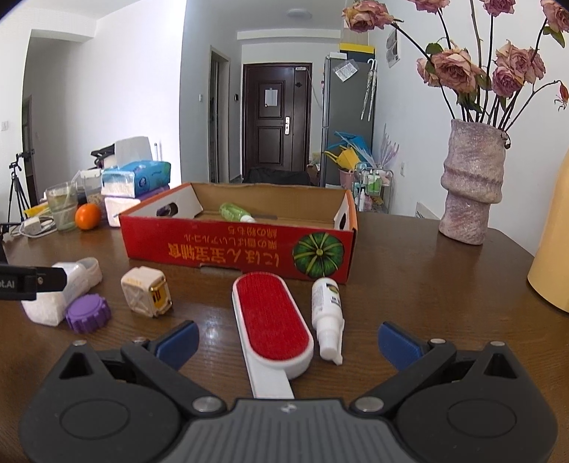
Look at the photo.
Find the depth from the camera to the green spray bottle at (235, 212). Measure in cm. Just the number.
50.2
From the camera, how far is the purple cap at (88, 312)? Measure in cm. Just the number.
22.7
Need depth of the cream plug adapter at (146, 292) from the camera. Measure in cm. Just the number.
24.2
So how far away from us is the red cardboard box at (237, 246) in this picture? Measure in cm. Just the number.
33.2
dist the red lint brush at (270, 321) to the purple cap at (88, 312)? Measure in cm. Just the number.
19.7
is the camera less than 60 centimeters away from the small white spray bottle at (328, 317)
Yes.
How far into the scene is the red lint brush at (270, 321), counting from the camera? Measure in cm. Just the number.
21.9
